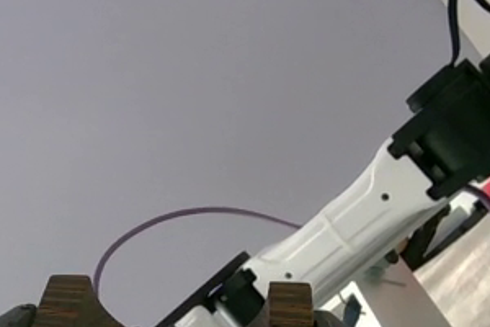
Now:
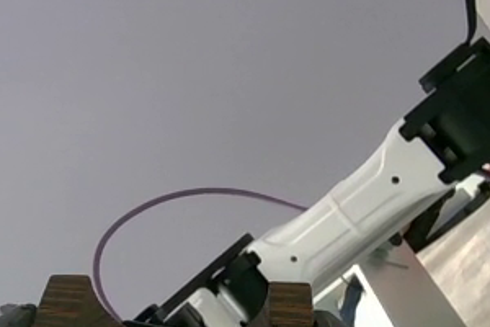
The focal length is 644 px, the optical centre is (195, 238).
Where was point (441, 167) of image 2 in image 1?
[429, 184]
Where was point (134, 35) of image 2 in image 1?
[131, 59]
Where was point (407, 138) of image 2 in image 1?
[395, 156]
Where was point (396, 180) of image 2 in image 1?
[385, 197]
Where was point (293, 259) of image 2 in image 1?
[288, 275]
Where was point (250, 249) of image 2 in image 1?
[246, 266]
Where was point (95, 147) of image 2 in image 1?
[94, 169]
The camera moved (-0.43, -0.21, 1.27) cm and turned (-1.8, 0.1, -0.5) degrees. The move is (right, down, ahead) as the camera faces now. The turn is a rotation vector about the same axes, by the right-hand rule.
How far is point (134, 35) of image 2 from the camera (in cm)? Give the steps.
In image 1: (131, 59)
Lens distortion: small
Without the rotation = (131, 59) rotated by (1.8, -0.1, 0.5) degrees = (131, 36)
Parallax in x = 131 - 134 = -3 px, too small to triangulate
Depth: about 73.5 cm
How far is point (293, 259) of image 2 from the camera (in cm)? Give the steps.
In image 1: (288, 275)
Lens distortion: small
Without the rotation = (288, 275) rotated by (1.8, -0.1, 0.5) degrees = (286, 256)
Parallax in x = 286 - 293 = -7 px, too small to triangulate
Depth: about 58.5 cm
